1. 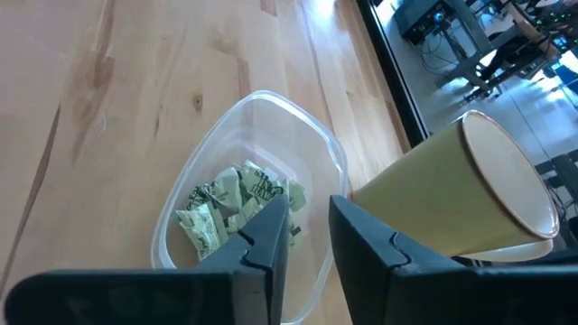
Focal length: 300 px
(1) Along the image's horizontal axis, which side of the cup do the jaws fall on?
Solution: left
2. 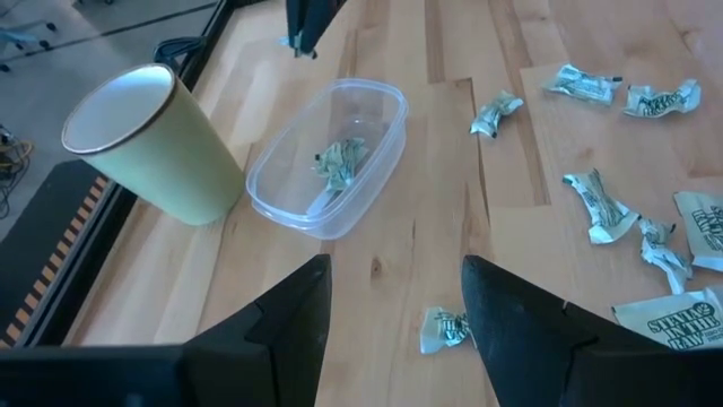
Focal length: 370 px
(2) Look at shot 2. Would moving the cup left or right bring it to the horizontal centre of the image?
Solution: right
